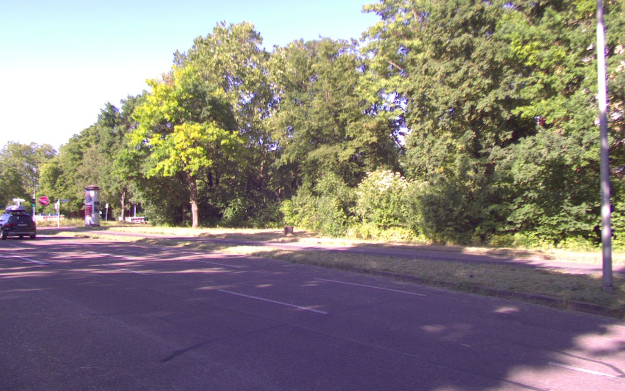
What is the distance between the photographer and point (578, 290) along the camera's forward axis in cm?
861

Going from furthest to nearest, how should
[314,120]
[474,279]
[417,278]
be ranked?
[314,120] → [417,278] → [474,279]

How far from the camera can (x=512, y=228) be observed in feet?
58.4

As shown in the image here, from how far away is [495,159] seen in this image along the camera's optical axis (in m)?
18.1

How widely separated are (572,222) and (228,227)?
1099 inches

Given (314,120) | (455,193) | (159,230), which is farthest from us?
(159,230)

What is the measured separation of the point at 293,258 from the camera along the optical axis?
15093 millimetres

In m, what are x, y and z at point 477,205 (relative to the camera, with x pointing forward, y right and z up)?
(20.77, 7.72, -0.44)

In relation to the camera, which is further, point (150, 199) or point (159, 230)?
point (150, 199)

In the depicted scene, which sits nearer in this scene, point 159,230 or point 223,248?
point 223,248

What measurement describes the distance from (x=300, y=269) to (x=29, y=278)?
7157 mm

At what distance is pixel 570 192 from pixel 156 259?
51.6 ft

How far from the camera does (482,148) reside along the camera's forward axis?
1974 cm

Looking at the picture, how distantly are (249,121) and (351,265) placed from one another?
3173 cm

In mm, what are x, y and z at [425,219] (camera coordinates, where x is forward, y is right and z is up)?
(20864, 5365, -1152)

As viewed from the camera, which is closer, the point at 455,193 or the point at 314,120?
the point at 455,193

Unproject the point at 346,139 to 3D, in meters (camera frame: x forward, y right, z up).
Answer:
(32.90, 2.54, 4.19)

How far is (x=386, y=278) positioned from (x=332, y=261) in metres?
2.38

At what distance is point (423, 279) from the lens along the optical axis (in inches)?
422

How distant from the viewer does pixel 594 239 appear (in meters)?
16.3

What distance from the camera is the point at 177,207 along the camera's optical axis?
1440 inches

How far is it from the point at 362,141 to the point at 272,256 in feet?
59.3

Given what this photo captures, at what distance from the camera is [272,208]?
33.8m
